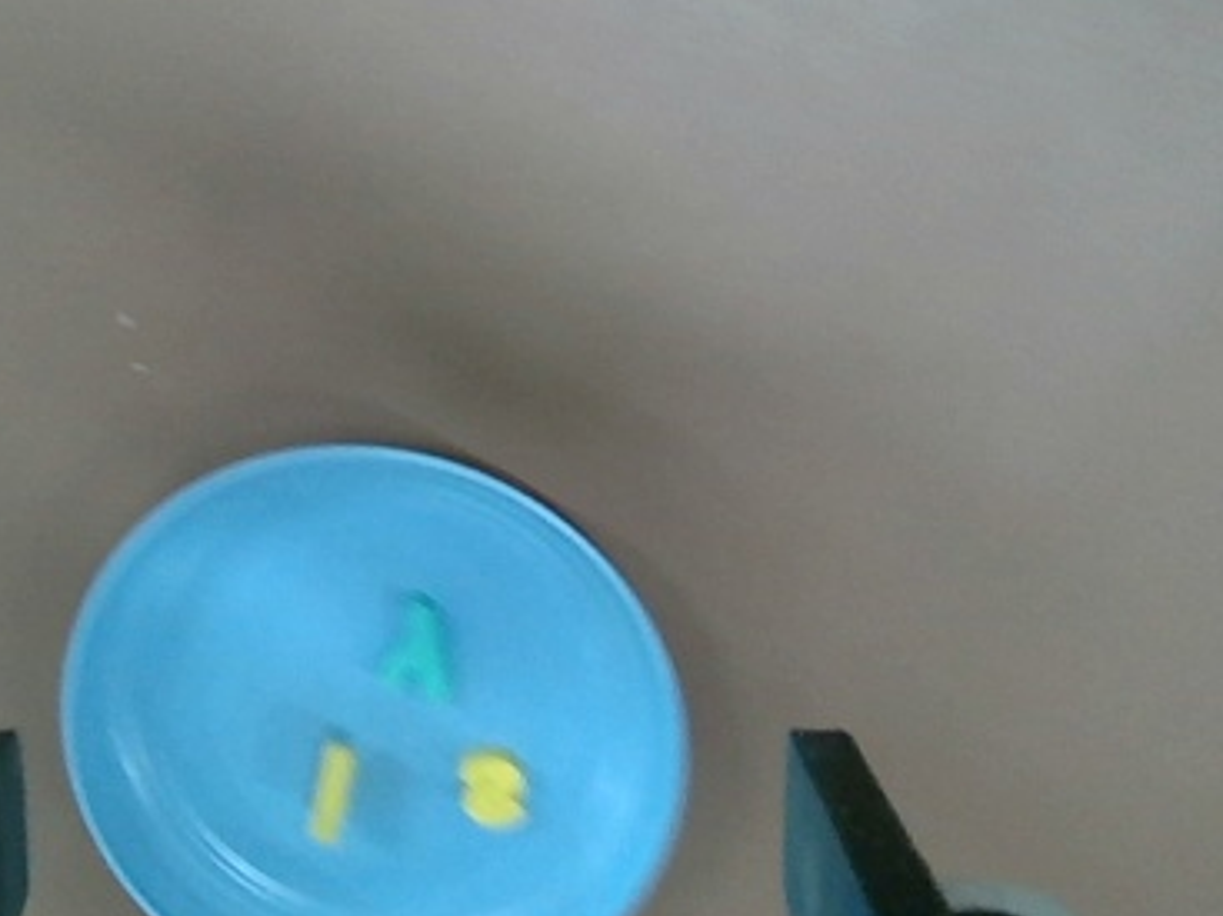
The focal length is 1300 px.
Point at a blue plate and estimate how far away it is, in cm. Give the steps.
Location: (381, 721)
Opposite edges: (64, 732), (684, 732)
Size in pixels = 684 - 64 = 620 px
Actual size ≈ 19.9 cm
Depth = focal length × actual size / size in pixels = 1300 × 19.9 / 620 = 41.7 cm
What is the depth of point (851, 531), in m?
0.41
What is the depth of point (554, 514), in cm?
41.2
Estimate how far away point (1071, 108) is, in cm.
38.1
